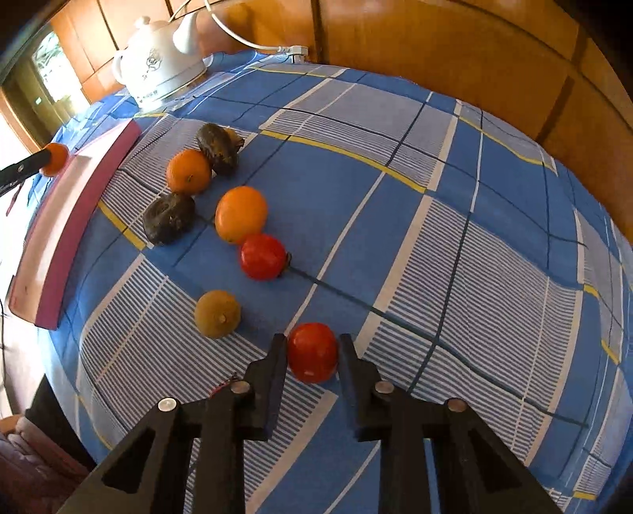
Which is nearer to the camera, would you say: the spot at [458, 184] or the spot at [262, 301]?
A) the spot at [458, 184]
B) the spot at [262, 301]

B

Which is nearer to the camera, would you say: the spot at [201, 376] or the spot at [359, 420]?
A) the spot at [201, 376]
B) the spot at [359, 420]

B

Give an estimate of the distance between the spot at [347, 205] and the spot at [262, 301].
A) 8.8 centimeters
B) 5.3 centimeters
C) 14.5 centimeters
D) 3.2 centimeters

A

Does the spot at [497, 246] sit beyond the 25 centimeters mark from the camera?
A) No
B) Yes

A

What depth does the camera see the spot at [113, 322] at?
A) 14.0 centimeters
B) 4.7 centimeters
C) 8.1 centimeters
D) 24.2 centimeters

A

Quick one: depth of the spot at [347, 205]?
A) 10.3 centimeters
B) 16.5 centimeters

B

